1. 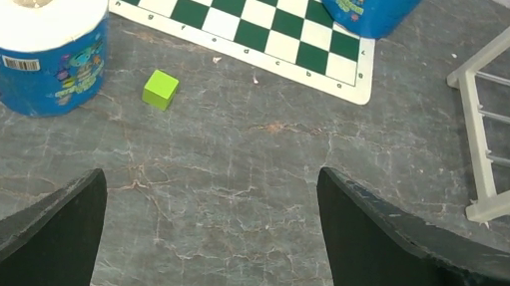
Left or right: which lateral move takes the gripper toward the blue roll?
left

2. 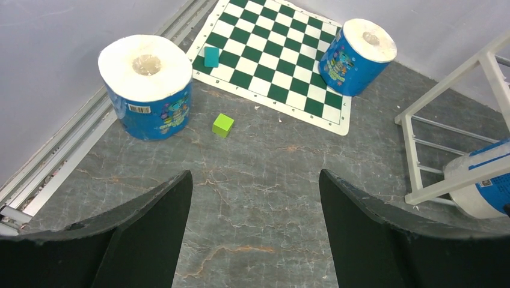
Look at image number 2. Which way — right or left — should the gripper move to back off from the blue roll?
left

